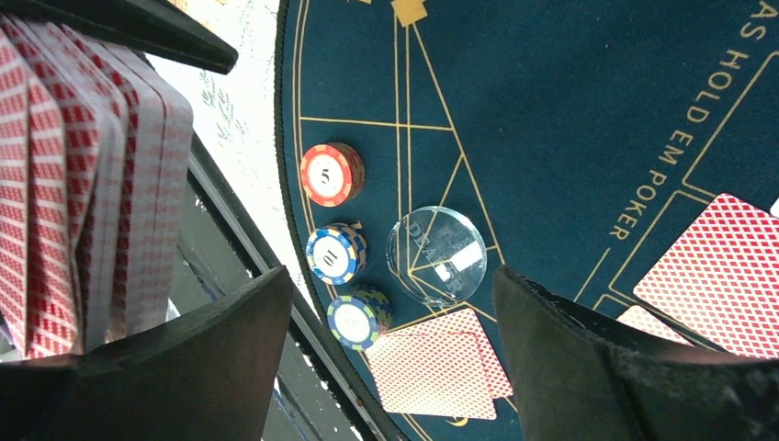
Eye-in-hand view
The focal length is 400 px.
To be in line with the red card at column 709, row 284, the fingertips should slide 15.3 cm to the right.
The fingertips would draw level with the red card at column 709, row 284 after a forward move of 1.8 cm.
